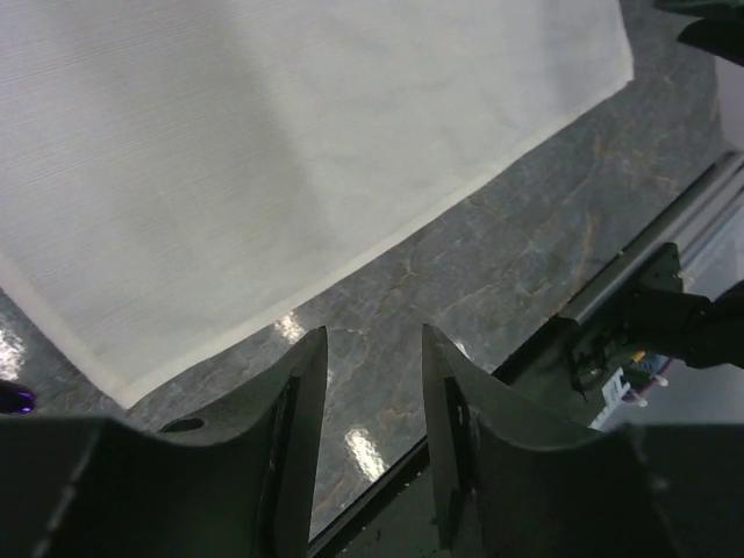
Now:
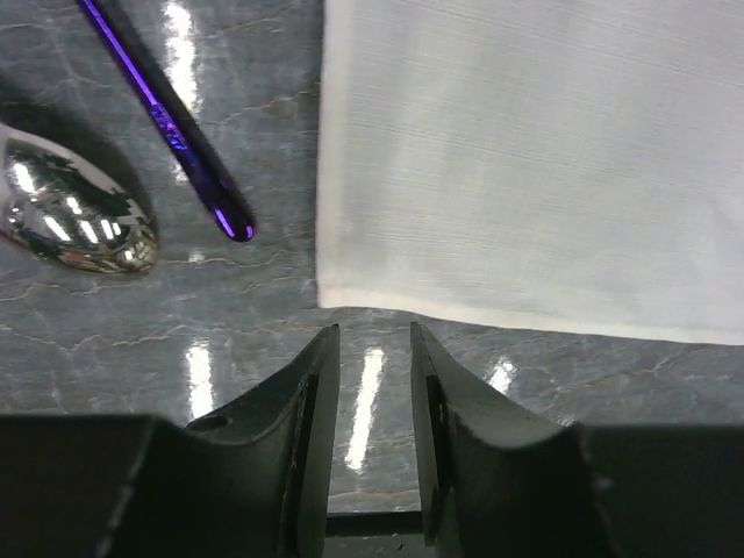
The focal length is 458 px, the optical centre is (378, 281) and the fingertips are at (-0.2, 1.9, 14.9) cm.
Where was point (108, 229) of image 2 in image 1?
out of view
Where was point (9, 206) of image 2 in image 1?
out of view
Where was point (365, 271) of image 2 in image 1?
[134, 362]
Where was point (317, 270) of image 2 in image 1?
[98, 387]
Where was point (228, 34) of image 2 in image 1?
out of view
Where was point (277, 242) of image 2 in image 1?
[59, 391]
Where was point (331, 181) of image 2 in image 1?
[53, 325]
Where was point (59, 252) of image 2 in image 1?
out of view
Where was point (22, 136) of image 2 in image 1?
out of view
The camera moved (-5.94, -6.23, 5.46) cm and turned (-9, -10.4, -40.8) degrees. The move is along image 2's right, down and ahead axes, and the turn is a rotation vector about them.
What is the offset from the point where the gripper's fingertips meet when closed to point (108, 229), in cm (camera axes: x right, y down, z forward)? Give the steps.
Match in image 1: out of view, so can't triangulate
Estimated depth ≈ 15.0 cm
Right of the camera ≈ -9.0 cm
Down from the camera ≈ -1.7 cm
From the fingertips = (right, down, depth) - fingertips = (-9.0, -1.7, 15.0) - (-0.2, 1.9, 14.9) = (-8.8, -3.6, 0.1) cm
Between the fingers? no
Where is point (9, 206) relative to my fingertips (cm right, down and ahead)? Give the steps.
Match in image 1: out of view, so can't triangulate
Estimated depth ≈ 14.1 cm
Right of the camera ≈ -11.5 cm
Down from the camera ≈ -2.4 cm
From the fingertips = (right, down, depth) - fingertips = (-11.5, -2.4, 14.1) - (-0.2, 1.9, 14.9) = (-11.3, -4.3, -0.8) cm
Between the fingers? no
